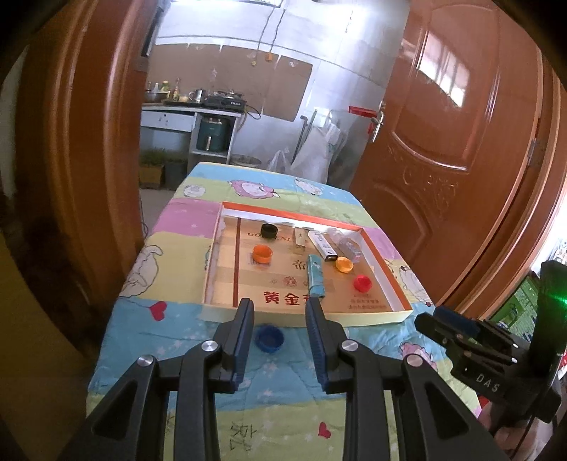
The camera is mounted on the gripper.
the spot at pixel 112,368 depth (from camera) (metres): 0.139
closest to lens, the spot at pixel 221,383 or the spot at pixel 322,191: spot at pixel 221,383
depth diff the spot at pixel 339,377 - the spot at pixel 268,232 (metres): -0.329
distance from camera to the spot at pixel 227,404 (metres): 0.160
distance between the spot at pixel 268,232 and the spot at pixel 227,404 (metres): 0.294
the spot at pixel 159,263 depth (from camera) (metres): 0.263
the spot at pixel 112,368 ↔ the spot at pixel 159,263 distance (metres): 0.157
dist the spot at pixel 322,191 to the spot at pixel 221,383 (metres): 0.667
